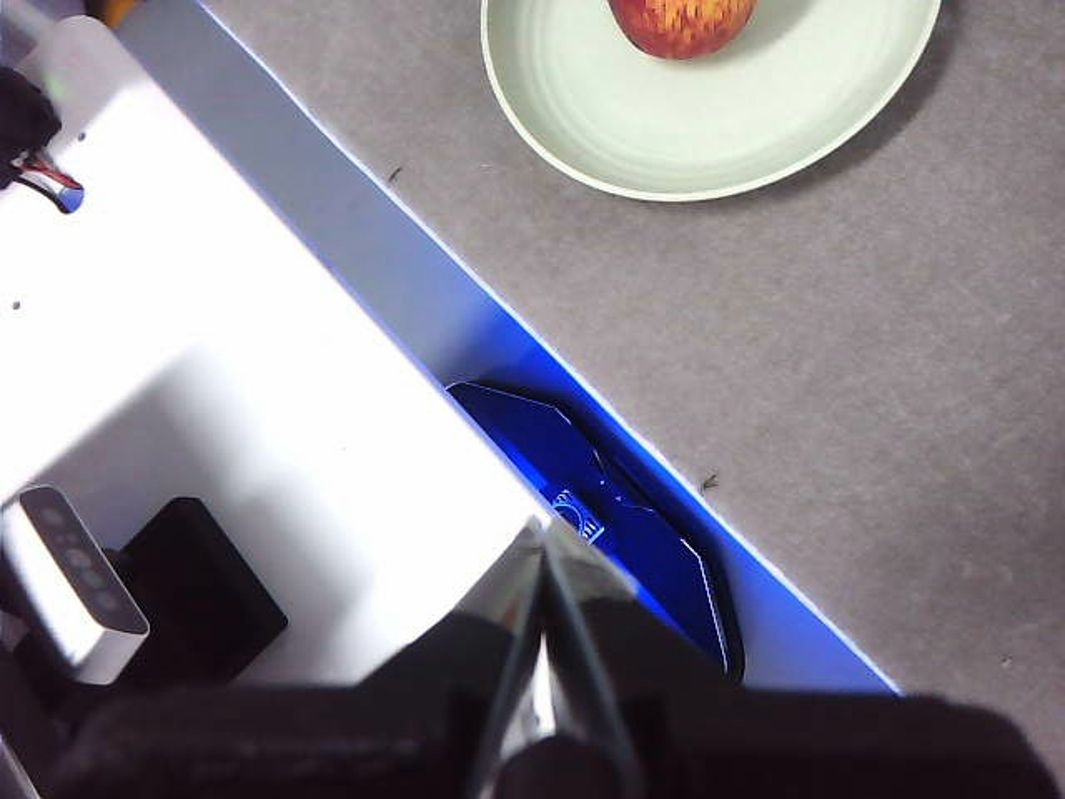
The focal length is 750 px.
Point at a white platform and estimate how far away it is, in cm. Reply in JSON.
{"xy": [218, 350], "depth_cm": 39.0}
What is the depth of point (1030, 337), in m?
0.299
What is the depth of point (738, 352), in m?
0.327
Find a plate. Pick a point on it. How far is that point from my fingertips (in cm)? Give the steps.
Where the fingertips would meet: pixel (545, 541), depth ≈ 13.4 cm
Plate: pixel (698, 117), depth ≈ 34.2 cm
Ahead = object depth - fingertip depth = 34.2 - 13.4 = 20.8 cm
Right of the fingertips ≈ 6.9 cm
Down from the fingertips ≈ -15.3 cm
Distance = √(ahead² + right² + down²) = √(20.8² + 6.9² + (-15.3)²) = 26.7 cm
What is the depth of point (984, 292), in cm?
30.5
